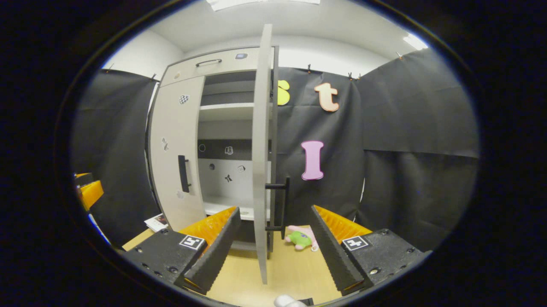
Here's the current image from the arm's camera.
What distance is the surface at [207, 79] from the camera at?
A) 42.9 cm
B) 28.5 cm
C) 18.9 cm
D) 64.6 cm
A
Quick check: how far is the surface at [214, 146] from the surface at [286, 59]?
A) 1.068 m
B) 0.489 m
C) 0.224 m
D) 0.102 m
A
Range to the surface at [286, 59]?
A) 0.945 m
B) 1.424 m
A
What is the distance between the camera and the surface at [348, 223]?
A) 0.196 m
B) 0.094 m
B
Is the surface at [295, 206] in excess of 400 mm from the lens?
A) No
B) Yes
B
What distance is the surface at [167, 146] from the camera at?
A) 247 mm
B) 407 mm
B
